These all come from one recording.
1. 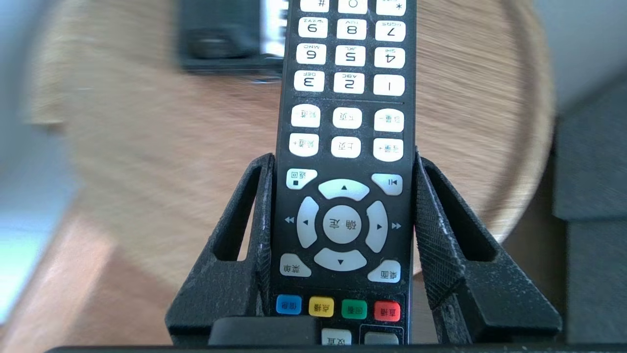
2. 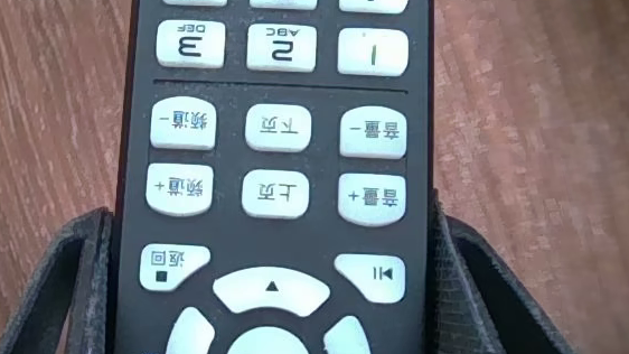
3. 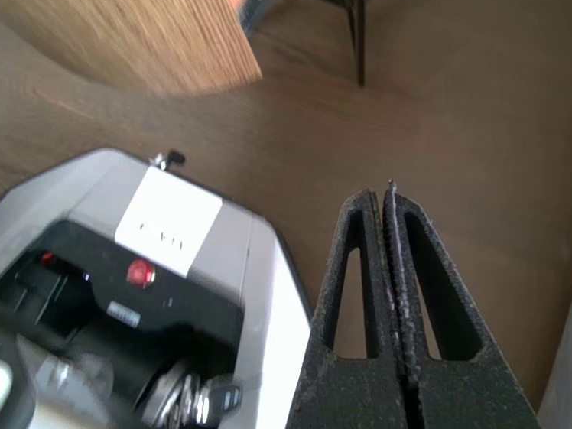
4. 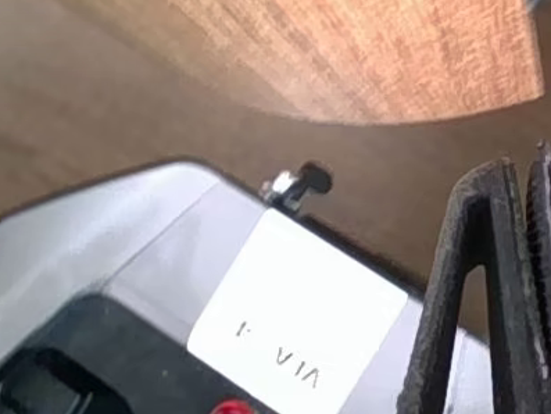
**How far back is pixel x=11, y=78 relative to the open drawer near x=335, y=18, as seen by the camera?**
That's about 672 millimetres.

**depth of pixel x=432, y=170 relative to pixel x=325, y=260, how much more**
I'd say 226 millimetres.

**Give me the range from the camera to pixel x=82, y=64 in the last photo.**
Estimated at 881 millimetres.

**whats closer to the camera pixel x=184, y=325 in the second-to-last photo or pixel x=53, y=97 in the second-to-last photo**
It's pixel x=184, y=325 in the second-to-last photo.

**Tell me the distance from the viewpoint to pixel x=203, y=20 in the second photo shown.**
The depth is 118 millimetres.

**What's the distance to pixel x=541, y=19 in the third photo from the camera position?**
About 815 millimetres from the camera.

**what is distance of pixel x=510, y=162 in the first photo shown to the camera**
It's roughly 240 millimetres from the lens.

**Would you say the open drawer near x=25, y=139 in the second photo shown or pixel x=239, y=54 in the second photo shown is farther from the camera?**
The open drawer near x=25, y=139 in the second photo shown is further.

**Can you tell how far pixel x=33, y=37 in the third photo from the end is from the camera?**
Roughly 197 millimetres.

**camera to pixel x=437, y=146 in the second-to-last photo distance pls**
The depth is 821 millimetres.

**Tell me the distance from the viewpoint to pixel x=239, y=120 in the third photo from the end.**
Somewhere near 118 millimetres.

